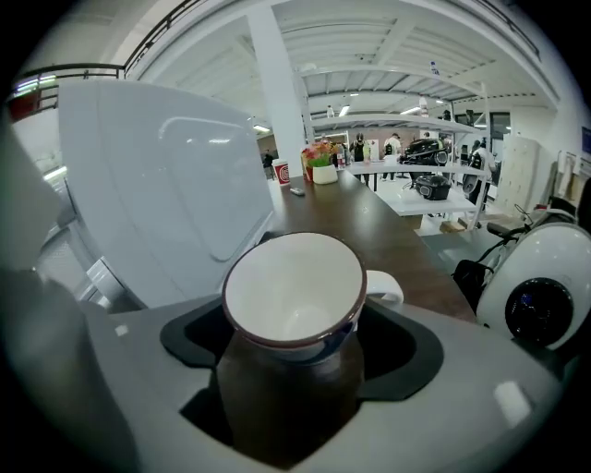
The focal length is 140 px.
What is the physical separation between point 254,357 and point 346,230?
0.717 ft

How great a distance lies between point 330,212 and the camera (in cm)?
31.5

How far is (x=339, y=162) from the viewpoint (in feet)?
3.42

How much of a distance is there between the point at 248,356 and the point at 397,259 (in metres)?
0.20

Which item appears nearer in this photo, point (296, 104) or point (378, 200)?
point (378, 200)

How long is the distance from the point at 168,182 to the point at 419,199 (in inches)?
73.70

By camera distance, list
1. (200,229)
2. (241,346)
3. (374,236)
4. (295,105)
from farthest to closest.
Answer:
(295,105)
(374,236)
(200,229)
(241,346)

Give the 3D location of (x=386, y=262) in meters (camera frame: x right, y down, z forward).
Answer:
(0.115, 0.038, 0.155)

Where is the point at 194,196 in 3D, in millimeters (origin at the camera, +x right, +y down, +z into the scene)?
(-99, -36, 119)

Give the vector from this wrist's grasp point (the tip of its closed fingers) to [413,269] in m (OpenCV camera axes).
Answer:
(0.148, -0.009, 0.028)

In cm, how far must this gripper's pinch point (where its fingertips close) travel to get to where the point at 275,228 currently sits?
19.7

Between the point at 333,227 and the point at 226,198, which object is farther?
the point at 333,227

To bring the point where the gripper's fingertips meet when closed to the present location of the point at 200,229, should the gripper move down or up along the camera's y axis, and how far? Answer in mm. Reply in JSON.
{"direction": "up", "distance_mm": 56}

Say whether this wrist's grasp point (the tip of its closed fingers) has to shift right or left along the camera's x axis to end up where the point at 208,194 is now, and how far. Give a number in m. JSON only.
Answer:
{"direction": "left", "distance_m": 0.089}

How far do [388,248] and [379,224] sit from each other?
0.07 m

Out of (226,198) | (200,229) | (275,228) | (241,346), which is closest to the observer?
(241,346)

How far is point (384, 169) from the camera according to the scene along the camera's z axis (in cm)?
94.0

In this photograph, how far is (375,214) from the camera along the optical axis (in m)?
0.26

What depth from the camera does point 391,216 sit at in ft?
0.81

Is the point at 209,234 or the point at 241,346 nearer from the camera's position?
the point at 241,346

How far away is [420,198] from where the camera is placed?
122.1 cm

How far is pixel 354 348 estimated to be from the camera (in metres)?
0.09

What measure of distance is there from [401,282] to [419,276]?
0.085 ft

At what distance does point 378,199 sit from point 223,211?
0.36m

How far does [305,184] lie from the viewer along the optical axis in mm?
641

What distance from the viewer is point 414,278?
4.89 inches

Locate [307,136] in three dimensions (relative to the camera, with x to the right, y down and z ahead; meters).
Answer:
(0.097, -0.711, 0.908)
